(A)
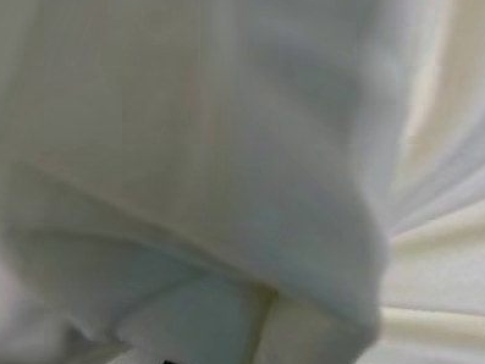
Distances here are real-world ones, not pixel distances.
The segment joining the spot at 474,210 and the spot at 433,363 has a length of 0.033 meters.
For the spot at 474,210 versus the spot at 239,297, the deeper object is the spot at 474,210.
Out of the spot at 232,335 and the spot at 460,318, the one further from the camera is the spot at 460,318.
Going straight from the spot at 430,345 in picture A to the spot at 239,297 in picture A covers 0.054 meters.
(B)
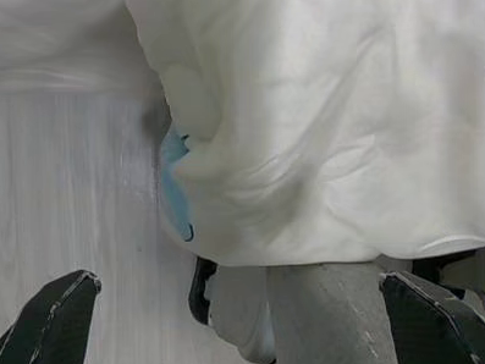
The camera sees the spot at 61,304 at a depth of 0.087 meters.
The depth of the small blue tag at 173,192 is 0.250 meters.
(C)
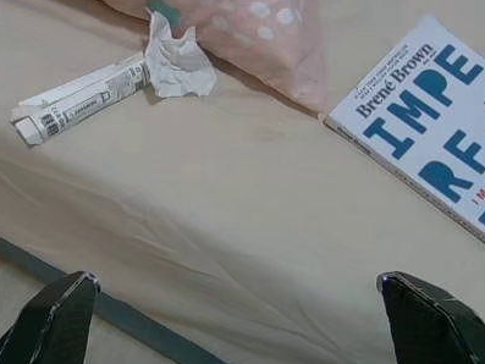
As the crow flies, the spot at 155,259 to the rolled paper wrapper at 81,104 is 0.150 meters.
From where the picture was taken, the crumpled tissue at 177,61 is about 0.461 meters away.
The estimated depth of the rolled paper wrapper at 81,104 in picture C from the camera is 0.424 meters.
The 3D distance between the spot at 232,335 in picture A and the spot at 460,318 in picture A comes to 0.061 meters.
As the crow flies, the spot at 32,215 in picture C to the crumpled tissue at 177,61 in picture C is 0.204 meters.
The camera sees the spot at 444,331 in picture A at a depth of 0.107 meters.
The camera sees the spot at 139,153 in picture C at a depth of 0.422 meters.
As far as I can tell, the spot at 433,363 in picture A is 0.104 meters from the camera.
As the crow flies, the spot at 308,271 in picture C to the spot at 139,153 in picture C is 0.173 meters.
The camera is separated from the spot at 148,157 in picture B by 0.648 meters.
